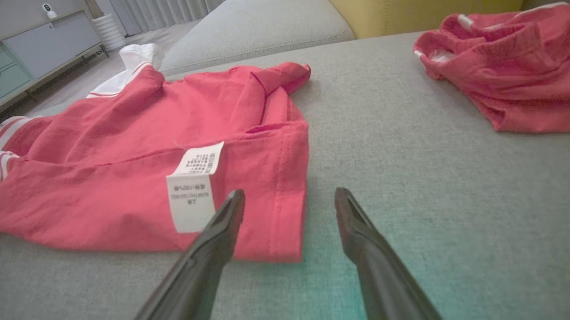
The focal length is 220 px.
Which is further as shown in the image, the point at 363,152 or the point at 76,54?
the point at 76,54

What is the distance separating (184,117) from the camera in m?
0.247

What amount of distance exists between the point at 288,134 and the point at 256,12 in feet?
2.592

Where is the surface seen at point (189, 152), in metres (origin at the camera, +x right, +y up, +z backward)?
(-0.062, 0.005, -0.145)

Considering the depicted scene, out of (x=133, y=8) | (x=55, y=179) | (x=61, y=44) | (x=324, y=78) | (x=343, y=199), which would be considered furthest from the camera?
(x=133, y=8)

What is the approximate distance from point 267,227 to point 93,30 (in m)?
3.494

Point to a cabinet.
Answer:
[36, 47]

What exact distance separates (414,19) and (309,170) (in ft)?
1.600

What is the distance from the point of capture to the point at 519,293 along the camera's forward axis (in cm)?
9.8

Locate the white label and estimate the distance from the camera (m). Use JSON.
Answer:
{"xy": [193, 192], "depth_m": 0.124}

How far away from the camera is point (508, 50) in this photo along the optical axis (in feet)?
0.498

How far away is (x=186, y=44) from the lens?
66.1cm

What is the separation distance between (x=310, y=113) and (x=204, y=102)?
0.407 feet

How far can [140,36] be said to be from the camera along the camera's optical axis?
3.226 meters

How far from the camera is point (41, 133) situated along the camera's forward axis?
0.249m

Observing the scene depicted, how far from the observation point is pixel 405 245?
123mm

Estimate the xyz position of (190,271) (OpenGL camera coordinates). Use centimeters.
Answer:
(-2.8, -3.4, -6.4)

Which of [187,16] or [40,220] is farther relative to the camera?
[187,16]

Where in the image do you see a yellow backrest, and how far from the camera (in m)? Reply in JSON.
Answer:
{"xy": [427, 11], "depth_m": 0.454}

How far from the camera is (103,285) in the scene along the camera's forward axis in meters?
0.140
